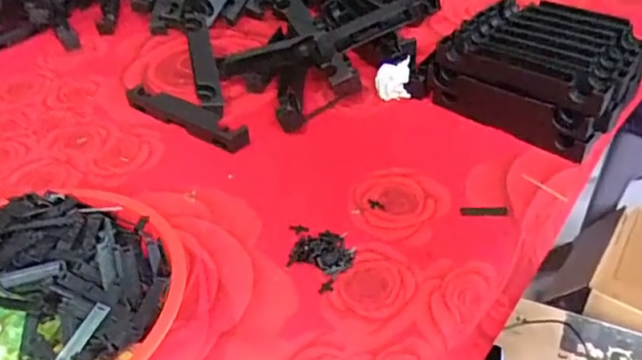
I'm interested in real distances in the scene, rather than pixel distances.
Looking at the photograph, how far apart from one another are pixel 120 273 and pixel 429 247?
0.282 meters

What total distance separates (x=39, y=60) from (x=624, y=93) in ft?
2.802

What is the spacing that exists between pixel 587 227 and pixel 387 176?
2.146ft

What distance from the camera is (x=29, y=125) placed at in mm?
762

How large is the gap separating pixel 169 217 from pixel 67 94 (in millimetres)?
344

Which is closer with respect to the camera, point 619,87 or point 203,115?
point 619,87

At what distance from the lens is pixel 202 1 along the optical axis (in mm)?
934

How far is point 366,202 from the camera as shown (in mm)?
600

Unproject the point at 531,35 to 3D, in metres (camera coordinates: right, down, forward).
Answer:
(0.251, -0.172, 0.684)

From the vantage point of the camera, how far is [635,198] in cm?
104.2

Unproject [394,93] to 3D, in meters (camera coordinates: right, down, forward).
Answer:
(0.096, -0.113, 0.749)

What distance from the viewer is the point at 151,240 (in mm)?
455

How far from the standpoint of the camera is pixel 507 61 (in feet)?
2.128

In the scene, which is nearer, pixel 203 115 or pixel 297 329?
pixel 297 329

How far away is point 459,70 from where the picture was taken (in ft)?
2.247

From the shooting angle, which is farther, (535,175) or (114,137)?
(114,137)

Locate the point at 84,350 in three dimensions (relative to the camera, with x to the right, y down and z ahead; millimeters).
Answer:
(-157, 113, 381)

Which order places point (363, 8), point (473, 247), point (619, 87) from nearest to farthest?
point (473, 247) → point (619, 87) → point (363, 8)

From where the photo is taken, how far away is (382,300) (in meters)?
0.499

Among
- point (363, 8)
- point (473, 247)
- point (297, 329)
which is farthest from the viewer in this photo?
point (363, 8)

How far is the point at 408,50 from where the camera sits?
0.847m

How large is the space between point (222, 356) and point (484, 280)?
0.788ft

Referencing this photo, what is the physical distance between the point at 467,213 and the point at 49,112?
1.879ft
